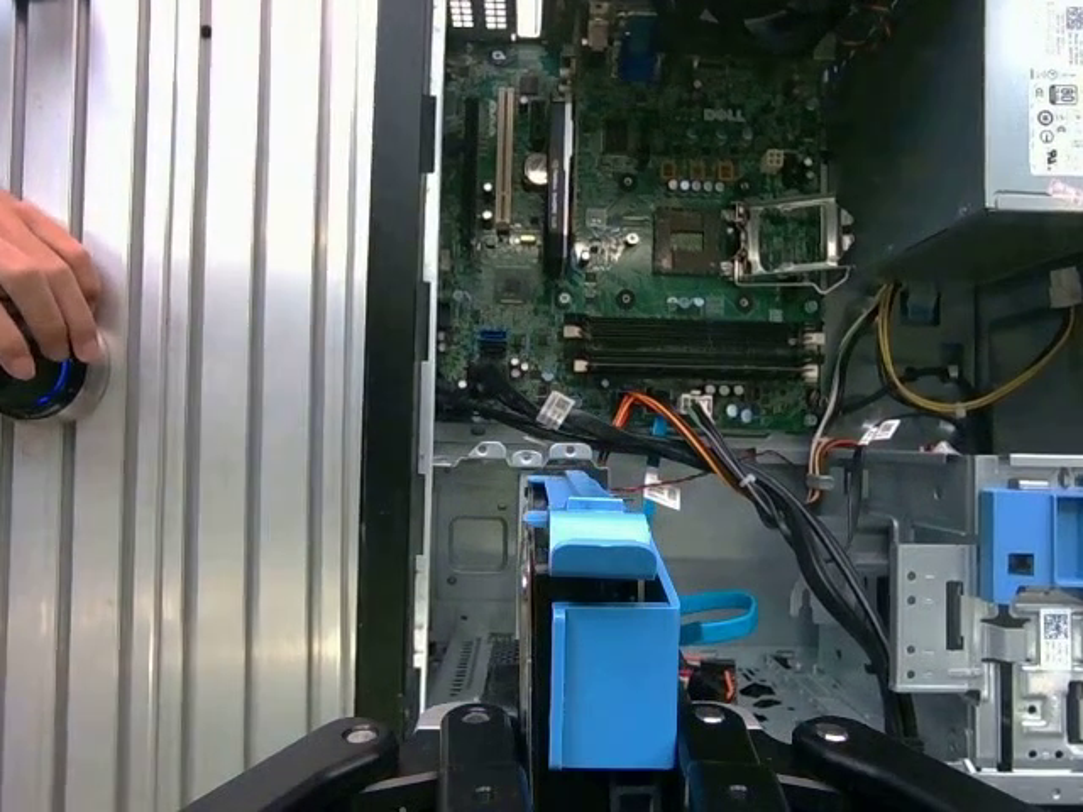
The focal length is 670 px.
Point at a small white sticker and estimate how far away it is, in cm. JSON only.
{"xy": [1055, 621], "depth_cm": 27.3}
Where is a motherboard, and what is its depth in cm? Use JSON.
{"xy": [611, 159], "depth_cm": 42.5}
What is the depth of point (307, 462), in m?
0.432
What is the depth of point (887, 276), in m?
0.397
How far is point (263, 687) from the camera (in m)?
0.427
